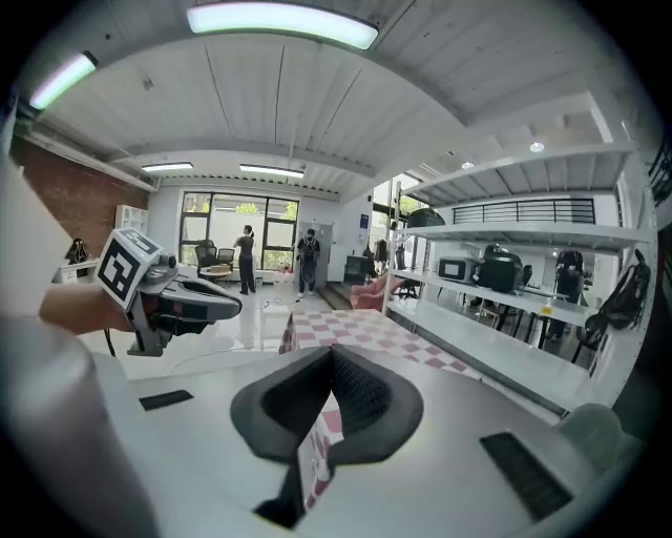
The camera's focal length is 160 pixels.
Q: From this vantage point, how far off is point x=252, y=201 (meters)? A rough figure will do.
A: 4.09 m.
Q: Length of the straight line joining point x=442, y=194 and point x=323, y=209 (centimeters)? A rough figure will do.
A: 360 cm.
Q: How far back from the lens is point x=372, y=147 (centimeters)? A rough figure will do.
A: 220 cm.
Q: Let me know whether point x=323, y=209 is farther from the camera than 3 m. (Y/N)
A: Y.
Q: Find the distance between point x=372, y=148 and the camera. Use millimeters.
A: 2225 mm.
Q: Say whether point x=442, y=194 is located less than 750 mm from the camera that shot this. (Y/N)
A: N.
